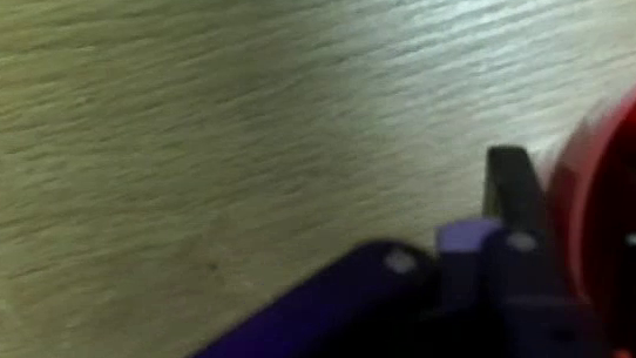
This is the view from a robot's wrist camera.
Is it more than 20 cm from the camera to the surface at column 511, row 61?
yes
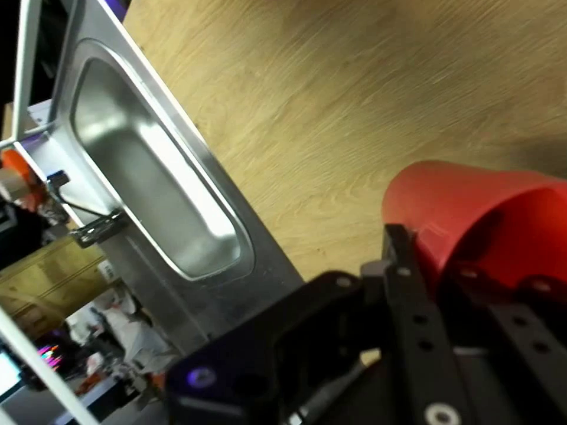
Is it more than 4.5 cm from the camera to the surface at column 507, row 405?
yes
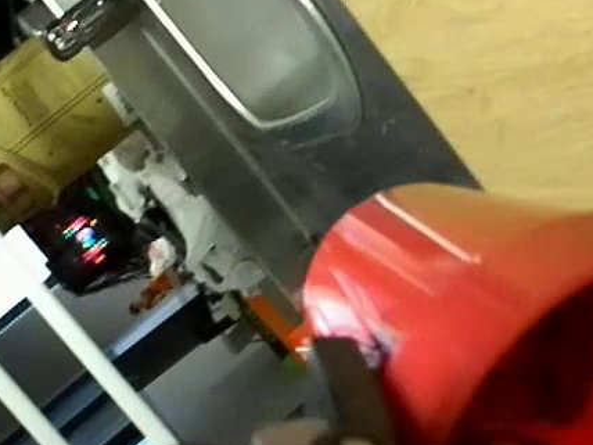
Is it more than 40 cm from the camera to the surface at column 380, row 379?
no
